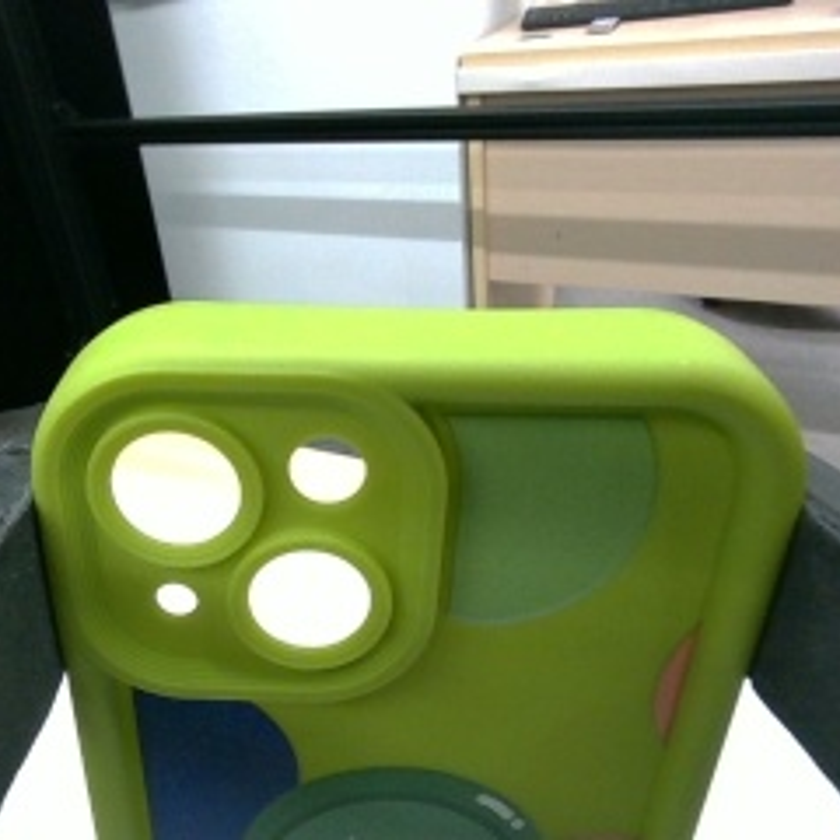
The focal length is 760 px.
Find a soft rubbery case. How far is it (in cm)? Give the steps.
Location: (421, 649)
Opposite edges: (50, 572), (775, 572)
Size in pixels = 775 - 50 = 725 px
Real size ≈ 7.5 cm
Distance = focal length * real size / size in pixels = 760 * 7.5 / 725 = 7.9 cm
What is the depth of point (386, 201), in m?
1.488
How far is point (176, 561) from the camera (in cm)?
7.9
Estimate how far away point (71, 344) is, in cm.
164.7
